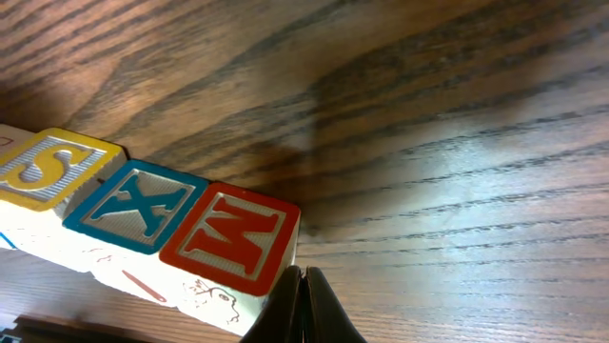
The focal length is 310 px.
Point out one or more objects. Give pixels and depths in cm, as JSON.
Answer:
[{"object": "blocks", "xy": [138, 206], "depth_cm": 8.9}]

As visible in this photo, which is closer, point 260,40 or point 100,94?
point 260,40

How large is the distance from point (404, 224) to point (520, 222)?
27 millimetres

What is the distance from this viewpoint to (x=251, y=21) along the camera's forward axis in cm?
6.2

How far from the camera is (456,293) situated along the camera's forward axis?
0.331 feet

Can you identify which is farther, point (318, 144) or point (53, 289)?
point (53, 289)

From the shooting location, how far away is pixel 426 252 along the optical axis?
0.092 m

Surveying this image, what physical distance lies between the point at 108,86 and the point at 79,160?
0.027 meters

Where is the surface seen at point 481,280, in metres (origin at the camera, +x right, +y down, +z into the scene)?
(0.055, 0.034, 0.093)

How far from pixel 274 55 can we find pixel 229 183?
0.045 m

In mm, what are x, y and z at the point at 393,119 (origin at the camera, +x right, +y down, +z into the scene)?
(20, -11, 67)

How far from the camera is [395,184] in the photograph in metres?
0.078

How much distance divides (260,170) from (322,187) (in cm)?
1.8

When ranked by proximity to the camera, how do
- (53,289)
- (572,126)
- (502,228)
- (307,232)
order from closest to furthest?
(572,126) → (502,228) → (307,232) → (53,289)

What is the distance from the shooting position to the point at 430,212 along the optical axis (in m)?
0.082

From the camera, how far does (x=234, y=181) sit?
0.095 metres

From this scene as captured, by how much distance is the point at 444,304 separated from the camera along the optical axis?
107 mm

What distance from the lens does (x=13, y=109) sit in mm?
103
